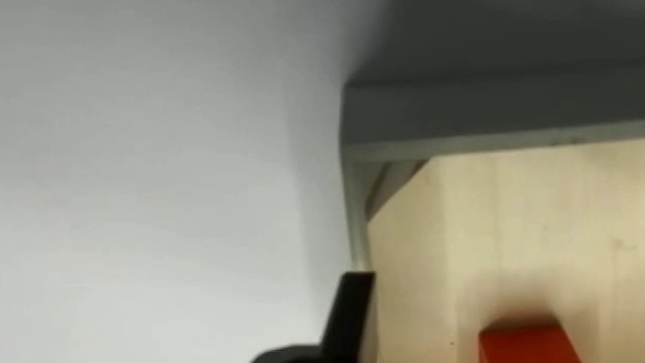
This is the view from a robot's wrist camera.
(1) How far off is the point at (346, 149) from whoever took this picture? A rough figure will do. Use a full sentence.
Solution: The depth of the point at (346, 149) is 165 millimetres.
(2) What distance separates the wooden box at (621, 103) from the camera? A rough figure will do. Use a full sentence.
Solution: In this image, the depth of the wooden box at (621, 103) is roughly 176 millimetres.
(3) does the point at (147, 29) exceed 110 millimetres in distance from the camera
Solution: Yes
